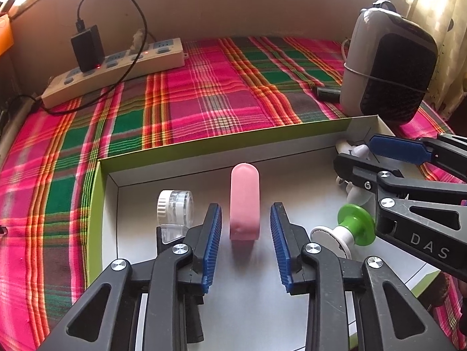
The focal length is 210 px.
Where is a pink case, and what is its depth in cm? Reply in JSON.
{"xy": [244, 177], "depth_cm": 12.7}
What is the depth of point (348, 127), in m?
0.17
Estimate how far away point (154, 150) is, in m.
0.13
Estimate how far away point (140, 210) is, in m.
0.13
